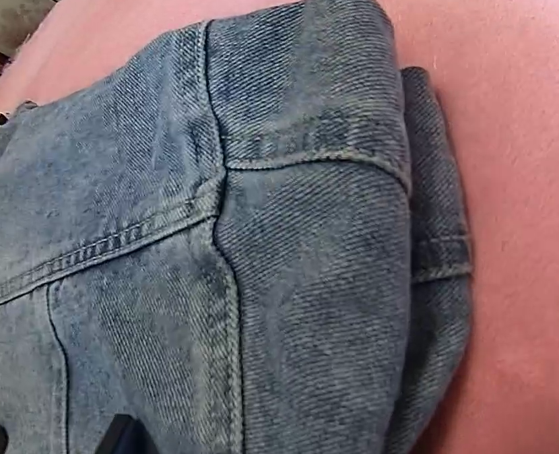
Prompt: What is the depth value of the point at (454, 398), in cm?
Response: 7.7 centimetres

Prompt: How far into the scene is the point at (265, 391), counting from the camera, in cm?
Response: 7.9 centimetres

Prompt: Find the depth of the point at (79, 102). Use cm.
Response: 16.4 centimetres

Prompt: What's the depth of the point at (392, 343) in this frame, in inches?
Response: 3.0 inches

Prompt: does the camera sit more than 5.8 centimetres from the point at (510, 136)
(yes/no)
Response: yes

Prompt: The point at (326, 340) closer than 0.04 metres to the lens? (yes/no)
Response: no

